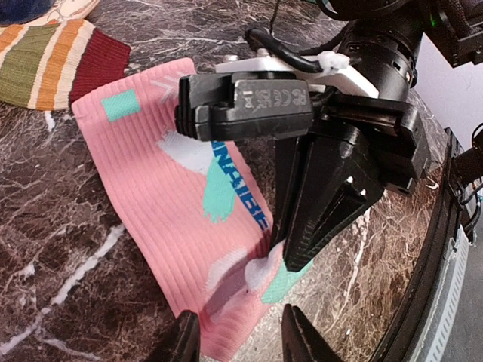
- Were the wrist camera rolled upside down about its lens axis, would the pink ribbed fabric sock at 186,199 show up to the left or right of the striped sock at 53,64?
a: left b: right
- a
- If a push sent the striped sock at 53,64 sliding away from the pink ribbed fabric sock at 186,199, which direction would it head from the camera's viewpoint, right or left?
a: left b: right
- a
